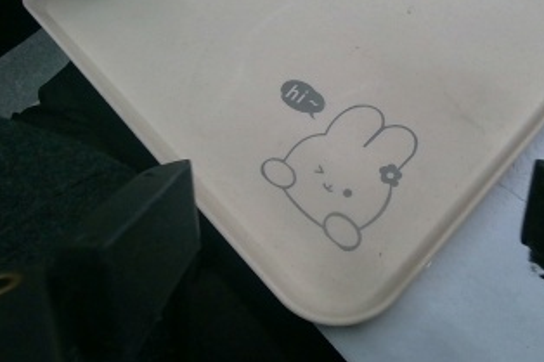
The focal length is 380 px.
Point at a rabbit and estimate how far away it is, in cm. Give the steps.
Position in the image: (340, 177)
Edges: (303, 212), (385, 125)
Apparent size = sqrt((385 - 303)^2 + (212 - 125)^2) = 120 px
Real size: about 6.5 cm
Depth = focal length * real size / apparent size = 380 * 6.5 / 120 = 20.6 cm
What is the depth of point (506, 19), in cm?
23.3
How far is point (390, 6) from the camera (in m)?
0.253
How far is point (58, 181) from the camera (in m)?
0.227
